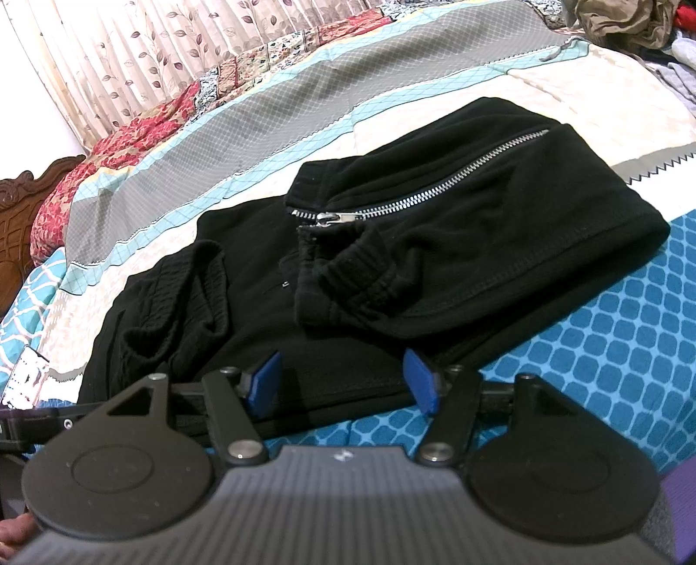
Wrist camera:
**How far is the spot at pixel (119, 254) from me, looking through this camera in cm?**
56.8 cm

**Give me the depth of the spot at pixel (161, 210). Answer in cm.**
59.7 cm

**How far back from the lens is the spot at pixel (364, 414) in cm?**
12.5 cm

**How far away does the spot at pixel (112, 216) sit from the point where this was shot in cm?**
67.0 cm

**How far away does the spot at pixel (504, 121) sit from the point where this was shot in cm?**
15.5 cm

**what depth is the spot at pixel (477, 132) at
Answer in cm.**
16.2 cm

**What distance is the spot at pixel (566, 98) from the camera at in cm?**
22.4 cm

